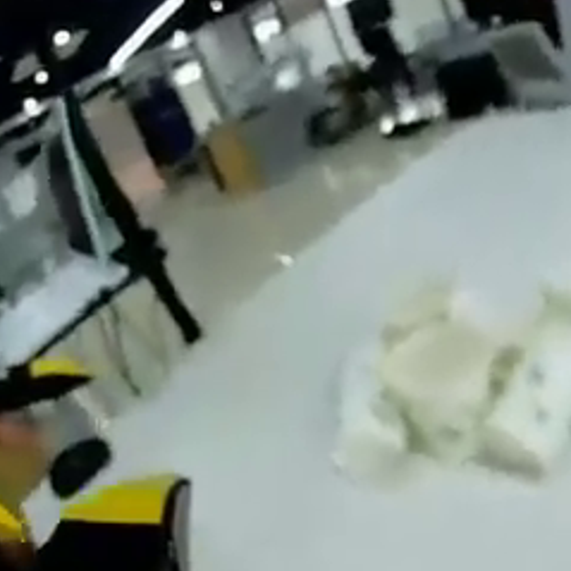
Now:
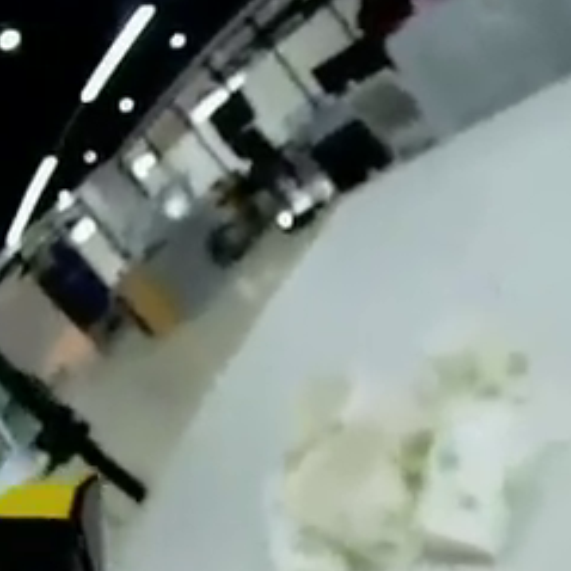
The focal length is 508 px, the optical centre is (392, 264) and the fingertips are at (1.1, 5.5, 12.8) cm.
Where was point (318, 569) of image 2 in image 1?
[386, 437]
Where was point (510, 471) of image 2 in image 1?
out of view
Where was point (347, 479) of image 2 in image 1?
[444, 364]
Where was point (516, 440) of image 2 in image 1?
out of view
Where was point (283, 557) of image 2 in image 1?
[354, 417]
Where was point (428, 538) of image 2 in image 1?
[496, 437]
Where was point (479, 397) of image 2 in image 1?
out of view
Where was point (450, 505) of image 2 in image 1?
[527, 414]
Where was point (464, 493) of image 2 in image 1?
[542, 408]
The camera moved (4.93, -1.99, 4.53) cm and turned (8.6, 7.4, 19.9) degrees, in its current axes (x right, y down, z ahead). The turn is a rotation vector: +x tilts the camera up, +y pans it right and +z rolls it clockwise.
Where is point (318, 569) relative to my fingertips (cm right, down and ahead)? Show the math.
Match in image 1: (386, 437)
Lens distortion: too large to triangulate
Depth ≈ 28.0 cm
Right of the camera ≈ -4.7 cm
Down from the camera ≈ 19.5 cm
Offset = (right, down, depth) - fingertips = (-4.7, 19.5, 28.0) - (1.1, 5.5, 12.8) = (-5.8, 14.0, 15.2) cm
Would the fingertips close on that exact spot? no
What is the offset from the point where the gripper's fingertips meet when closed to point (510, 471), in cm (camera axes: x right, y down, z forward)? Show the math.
Match in image 1: out of view, so can't triangulate
Depth ≈ 26.4 cm
Right of the camera ≈ 6.6 cm
Down from the camera ≈ 11.7 cm
Offset = (right, down, depth) - fingertips = (6.6, 11.7, 26.4) - (1.1, 5.5, 12.8) = (5.5, 6.2, 13.6) cm
Would the fingertips close on that exact spot? no
